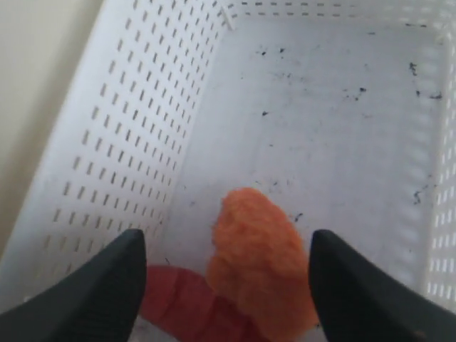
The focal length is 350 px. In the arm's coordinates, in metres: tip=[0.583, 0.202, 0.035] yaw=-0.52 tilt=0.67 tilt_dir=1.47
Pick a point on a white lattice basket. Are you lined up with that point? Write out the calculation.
White lattice basket: at (317, 103)
Spot straight below the gripper: (251, 254)
Gap right in the image ~ 0.030 m
Gap up in the image ~ 0.078 m
Image right, in the arm's axes = (cos(yaw), sin(yaw)) = (cos(-0.52), sin(-0.52)) = (0.868, -0.497)
Image up, in the arm's axes = (-sin(yaw), cos(yaw)) = (0.497, 0.868)
Move = gap right * image right + gap up * image up = 0.030 * (0.868, -0.497) + 0.078 * (0.497, 0.868) = (0.065, 0.053) m
Goal = tip + move = (0.583, 0.202) + (0.065, 0.053) = (0.648, 0.255) m
Distance to move = sqrt(0.065**2 + 0.053**2) = 0.084 m
Lined up (within 0.02 m)? 0.084 >= 0.02, so no
